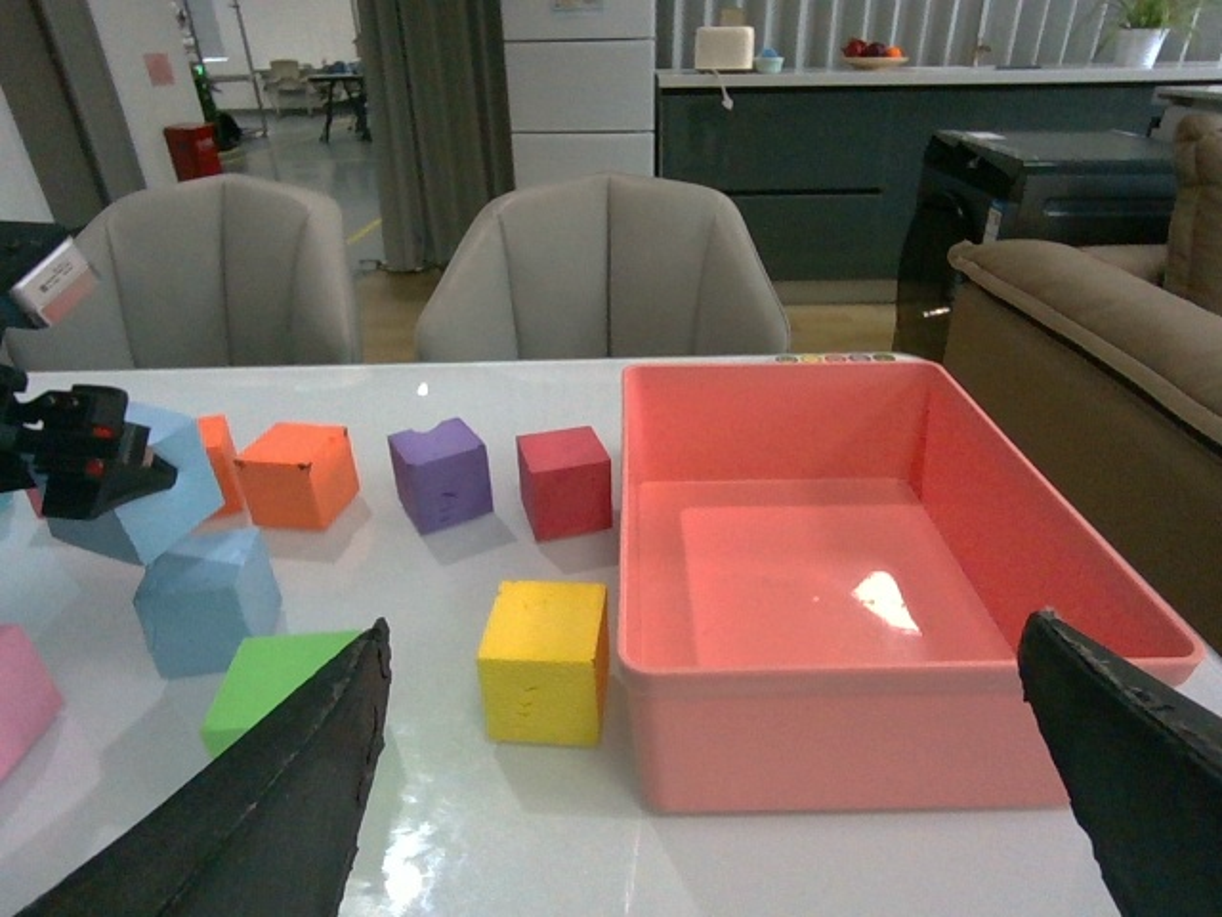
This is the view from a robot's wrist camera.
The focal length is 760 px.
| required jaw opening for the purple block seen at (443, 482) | 2.8 inches. |
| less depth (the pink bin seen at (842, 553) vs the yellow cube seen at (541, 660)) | The yellow cube. |
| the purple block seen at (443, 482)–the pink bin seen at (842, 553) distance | 11.7 inches. |
